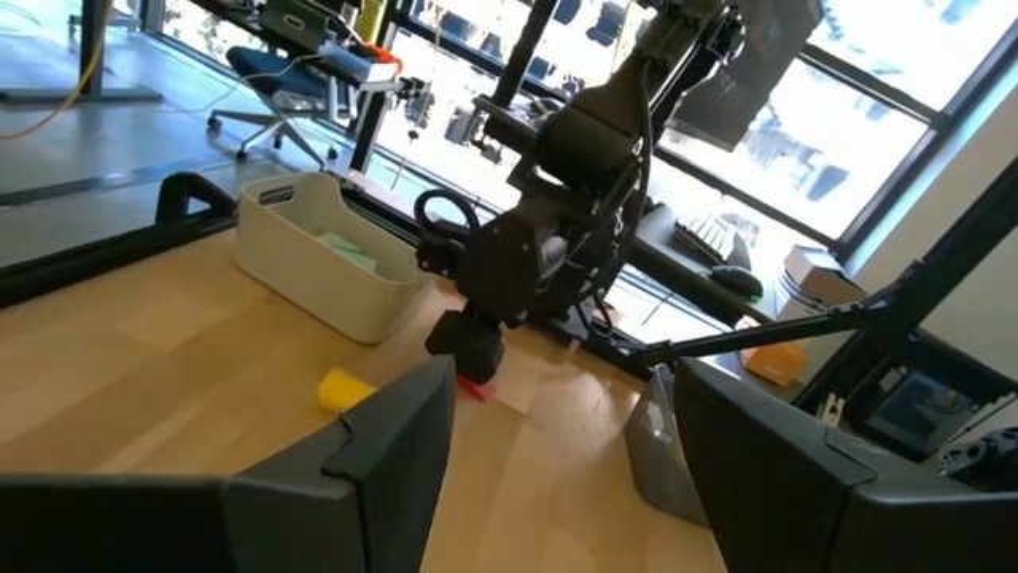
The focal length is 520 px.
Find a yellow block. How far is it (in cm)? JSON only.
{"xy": [344, 390], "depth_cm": 44.4}
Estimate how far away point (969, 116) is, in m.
2.80
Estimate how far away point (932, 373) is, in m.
2.85
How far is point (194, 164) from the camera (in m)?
2.48
